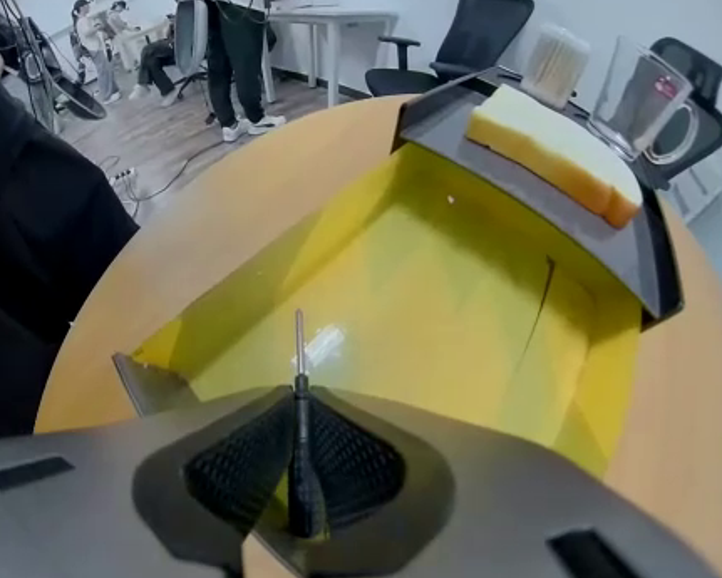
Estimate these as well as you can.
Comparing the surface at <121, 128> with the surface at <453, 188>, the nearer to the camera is the surface at <453, 188>.
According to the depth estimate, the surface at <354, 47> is 1450 mm from the camera.
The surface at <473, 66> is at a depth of 954 mm.
